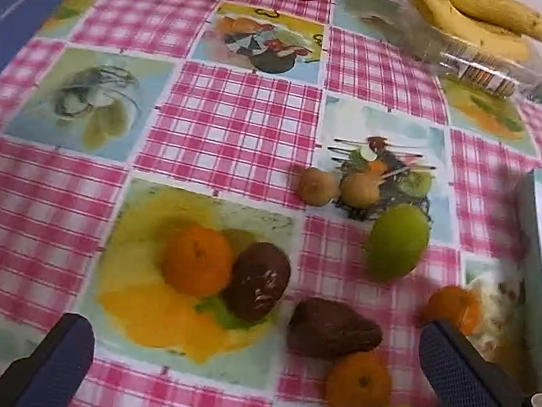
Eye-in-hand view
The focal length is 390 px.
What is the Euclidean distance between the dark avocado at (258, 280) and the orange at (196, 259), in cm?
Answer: about 3.4 cm
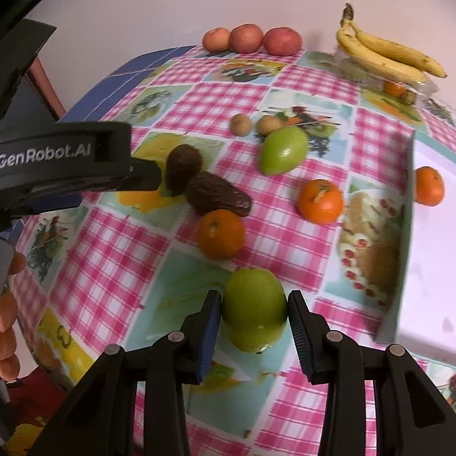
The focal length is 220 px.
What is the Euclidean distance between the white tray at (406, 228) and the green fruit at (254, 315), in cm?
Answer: about 13.7 cm
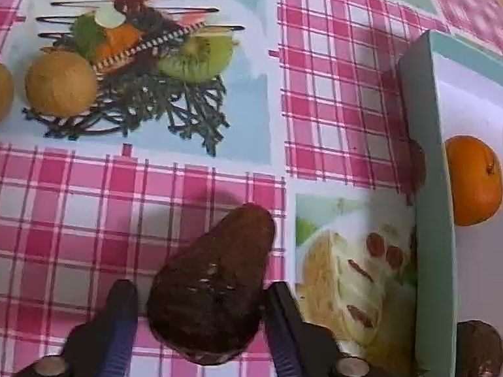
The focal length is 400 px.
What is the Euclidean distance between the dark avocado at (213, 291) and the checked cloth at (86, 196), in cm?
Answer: about 6.0 cm
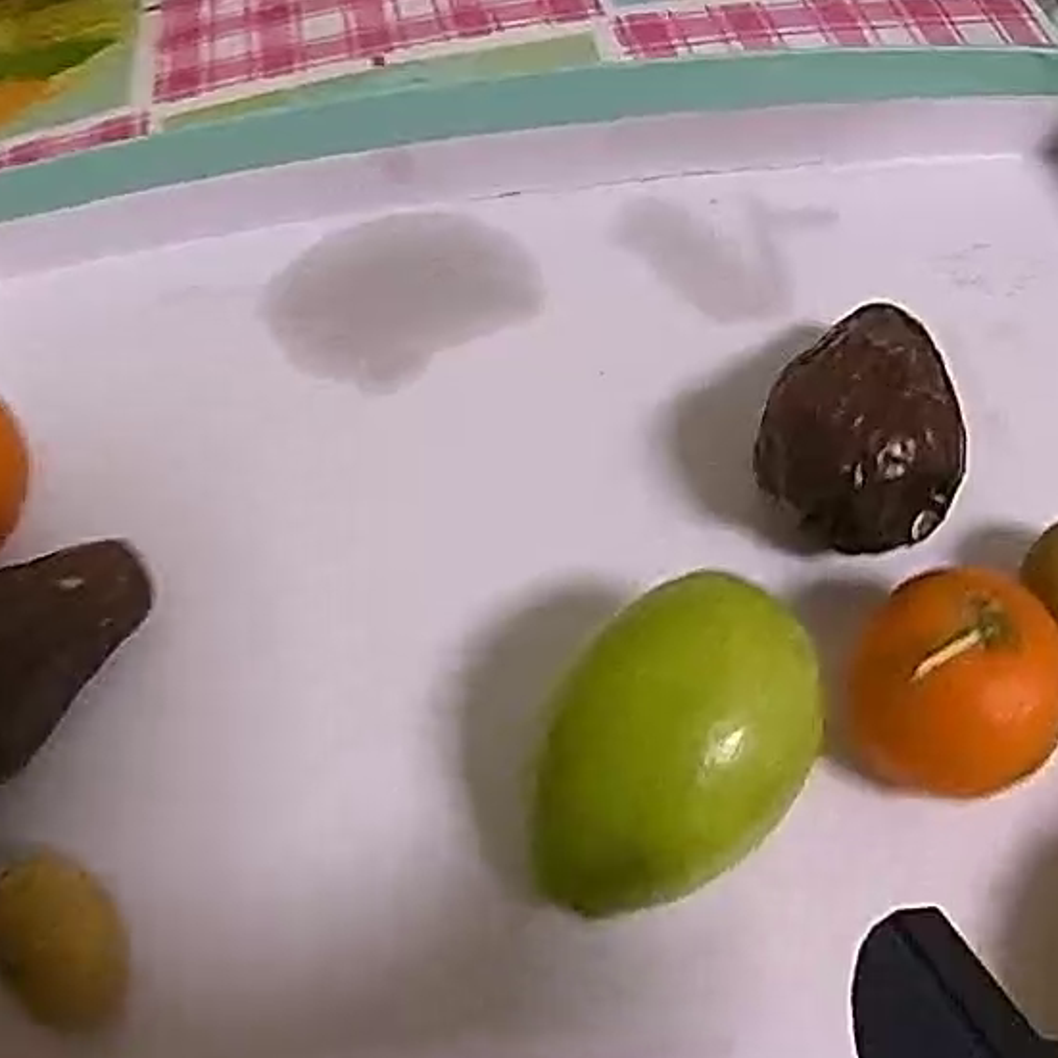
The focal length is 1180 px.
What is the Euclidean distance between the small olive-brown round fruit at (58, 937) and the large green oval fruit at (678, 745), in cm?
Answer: about 9.6 cm
